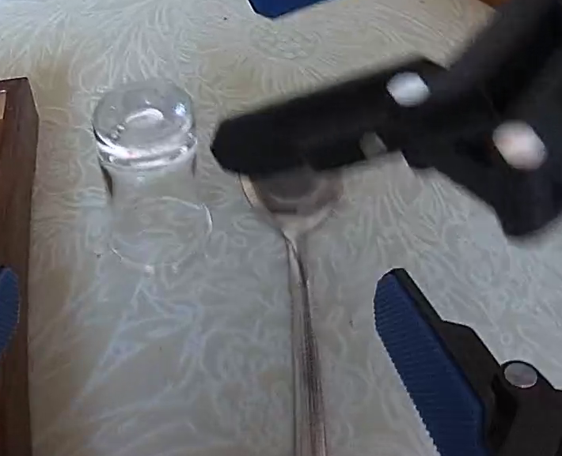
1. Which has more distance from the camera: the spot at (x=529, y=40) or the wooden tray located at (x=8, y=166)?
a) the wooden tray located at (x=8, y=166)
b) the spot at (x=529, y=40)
a
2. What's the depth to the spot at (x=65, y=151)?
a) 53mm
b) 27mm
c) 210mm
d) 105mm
c
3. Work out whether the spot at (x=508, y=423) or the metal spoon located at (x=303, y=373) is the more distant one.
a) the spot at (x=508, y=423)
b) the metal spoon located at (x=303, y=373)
b
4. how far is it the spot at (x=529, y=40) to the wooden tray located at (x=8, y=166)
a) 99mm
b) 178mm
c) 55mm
b
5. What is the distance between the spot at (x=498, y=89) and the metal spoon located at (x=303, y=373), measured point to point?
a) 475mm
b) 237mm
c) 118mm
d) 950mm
c
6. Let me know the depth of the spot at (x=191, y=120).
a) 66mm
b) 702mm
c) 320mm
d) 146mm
d
